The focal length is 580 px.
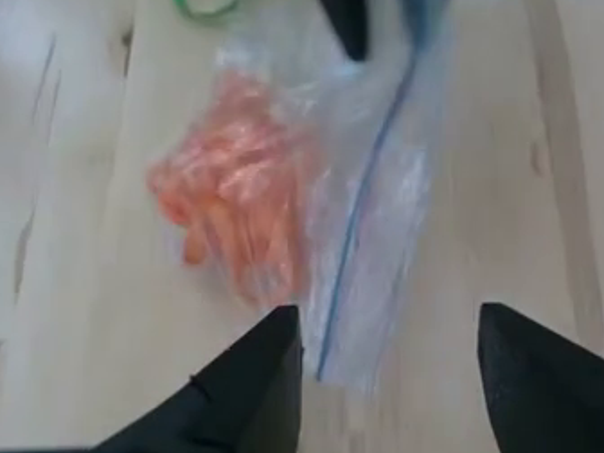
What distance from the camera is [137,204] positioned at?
306mm

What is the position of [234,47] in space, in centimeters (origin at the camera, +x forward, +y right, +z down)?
(32.8, -3.6, -9.8)

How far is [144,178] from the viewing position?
0.310 metres

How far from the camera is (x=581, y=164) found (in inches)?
9.96

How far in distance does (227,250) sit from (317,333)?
0.059 m

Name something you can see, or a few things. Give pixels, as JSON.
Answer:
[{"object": "clear zip bag", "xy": [373, 189]}]

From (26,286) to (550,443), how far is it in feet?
0.940

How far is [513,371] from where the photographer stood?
0.289 feet

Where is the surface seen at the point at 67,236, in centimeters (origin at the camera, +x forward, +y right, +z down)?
(31.0, -12.0, 0.5)

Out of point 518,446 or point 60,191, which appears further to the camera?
point 60,191

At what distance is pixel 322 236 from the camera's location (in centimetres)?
27.1

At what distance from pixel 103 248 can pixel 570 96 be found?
239mm

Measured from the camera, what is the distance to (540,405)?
3.12 inches

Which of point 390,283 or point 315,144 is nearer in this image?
point 390,283

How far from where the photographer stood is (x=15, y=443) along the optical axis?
0.275m

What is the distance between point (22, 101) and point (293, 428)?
321 mm

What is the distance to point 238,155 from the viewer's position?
0.952 feet

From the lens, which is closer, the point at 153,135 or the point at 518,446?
the point at 518,446
